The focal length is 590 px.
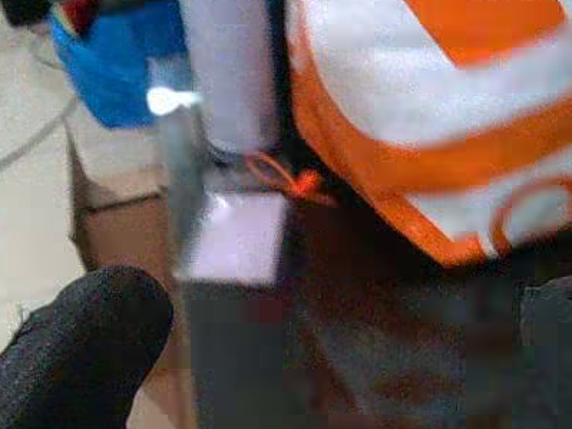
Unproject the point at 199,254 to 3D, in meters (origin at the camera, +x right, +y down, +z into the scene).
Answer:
(-0.055, 0.026, 0.372)

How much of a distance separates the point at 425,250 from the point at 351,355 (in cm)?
7.4

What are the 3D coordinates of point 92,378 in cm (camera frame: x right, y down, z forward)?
(-2.6, 2.2, 7.6)

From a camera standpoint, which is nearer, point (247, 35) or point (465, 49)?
point (465, 49)

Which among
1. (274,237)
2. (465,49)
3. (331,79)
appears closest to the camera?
(465,49)

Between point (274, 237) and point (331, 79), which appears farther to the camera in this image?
point (274, 237)

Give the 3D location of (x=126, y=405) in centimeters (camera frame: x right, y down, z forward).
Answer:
(-2.4, 2.9, 8.5)

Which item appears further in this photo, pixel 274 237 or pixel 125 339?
pixel 274 237

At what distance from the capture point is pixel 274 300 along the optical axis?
0.34 m

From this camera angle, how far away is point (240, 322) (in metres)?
0.33

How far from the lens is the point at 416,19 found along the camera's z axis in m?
0.26

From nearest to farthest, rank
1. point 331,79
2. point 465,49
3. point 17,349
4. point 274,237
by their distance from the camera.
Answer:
1. point 17,349
2. point 465,49
3. point 331,79
4. point 274,237

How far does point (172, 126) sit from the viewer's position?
484mm

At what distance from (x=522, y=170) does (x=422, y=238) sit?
0.07m

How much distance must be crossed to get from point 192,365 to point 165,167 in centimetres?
18.2

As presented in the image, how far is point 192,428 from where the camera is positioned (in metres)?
0.29

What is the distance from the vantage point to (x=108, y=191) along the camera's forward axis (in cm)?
107.0

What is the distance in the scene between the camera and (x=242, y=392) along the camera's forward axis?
299mm

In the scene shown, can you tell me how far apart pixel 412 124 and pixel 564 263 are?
0.432ft

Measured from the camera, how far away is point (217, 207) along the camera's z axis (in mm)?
405

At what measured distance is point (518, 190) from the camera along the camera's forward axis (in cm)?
30.6

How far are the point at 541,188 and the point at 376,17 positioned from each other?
0.13 m

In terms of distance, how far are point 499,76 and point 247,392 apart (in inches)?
7.76
